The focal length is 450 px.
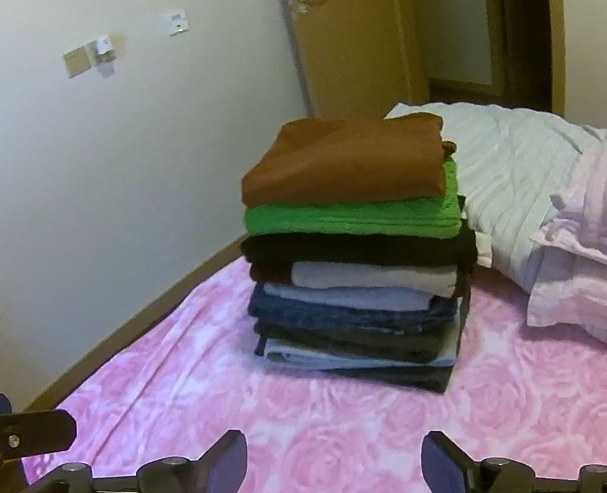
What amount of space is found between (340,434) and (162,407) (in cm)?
29.4

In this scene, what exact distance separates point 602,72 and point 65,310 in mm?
2285

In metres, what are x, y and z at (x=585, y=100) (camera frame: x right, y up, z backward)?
(1.205, 0.700, -1.659)

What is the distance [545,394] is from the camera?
1.842ft

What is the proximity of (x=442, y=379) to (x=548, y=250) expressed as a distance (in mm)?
265

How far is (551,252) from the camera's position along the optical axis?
635mm

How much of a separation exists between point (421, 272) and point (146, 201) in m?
1.214

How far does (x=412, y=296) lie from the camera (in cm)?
58.2

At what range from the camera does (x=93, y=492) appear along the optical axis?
7.2 centimetres

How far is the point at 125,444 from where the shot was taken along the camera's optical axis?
0.625 metres

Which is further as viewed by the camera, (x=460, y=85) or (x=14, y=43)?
(x=460, y=85)

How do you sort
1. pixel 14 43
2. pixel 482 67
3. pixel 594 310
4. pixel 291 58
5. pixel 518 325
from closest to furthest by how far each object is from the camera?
pixel 594 310
pixel 518 325
pixel 14 43
pixel 291 58
pixel 482 67

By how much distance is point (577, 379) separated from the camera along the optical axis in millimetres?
564

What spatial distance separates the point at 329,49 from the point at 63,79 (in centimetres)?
103.4

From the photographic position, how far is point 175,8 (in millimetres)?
1393

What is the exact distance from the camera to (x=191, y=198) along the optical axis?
165.4 cm

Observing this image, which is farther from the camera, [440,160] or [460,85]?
[460,85]

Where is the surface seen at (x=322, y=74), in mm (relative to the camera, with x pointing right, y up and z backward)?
(69, 714, -1791)

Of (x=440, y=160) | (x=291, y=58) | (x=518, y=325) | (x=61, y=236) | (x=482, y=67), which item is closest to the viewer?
(x=440, y=160)

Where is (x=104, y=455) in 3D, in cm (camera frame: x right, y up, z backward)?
(-32.2, -31.4, -61.5)

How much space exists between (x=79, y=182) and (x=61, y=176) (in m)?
0.066

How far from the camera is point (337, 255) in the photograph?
589 mm
